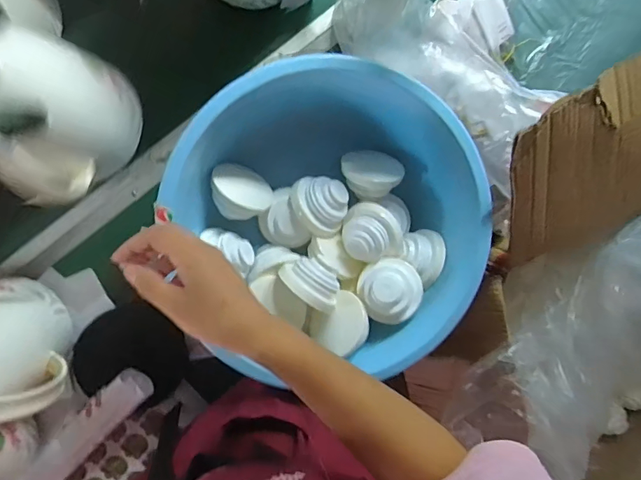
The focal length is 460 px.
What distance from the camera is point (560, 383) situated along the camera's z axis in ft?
2.145

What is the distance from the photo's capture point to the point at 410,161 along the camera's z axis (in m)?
0.624

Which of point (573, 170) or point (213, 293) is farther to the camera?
point (573, 170)

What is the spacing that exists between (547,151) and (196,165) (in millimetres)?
383

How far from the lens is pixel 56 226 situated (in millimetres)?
598

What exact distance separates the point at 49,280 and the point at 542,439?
71.4 centimetres

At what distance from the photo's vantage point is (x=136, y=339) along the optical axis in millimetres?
608

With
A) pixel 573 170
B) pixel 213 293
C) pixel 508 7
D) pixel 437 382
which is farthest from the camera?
pixel 437 382

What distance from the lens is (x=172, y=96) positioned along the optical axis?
0.687 m

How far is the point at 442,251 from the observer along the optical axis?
583mm

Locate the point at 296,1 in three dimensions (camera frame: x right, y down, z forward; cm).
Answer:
(-3.1, -31.1, 59.5)

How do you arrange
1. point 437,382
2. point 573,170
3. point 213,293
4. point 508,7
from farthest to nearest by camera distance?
point 437,382, point 508,7, point 573,170, point 213,293

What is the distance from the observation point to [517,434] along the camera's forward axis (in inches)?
25.49

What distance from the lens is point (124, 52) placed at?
61.6cm

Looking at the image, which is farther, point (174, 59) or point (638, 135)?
point (174, 59)

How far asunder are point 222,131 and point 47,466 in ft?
1.625

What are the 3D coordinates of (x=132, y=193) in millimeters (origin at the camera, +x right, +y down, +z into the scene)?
(-246, -60, 599)

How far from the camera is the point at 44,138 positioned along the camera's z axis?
1.505 ft

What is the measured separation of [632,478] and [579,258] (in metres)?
0.442

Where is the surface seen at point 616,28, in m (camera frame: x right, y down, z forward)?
(0.432, -0.308, 0.668)

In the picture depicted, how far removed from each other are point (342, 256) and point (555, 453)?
16.49 inches

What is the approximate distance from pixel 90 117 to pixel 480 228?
1.485 ft
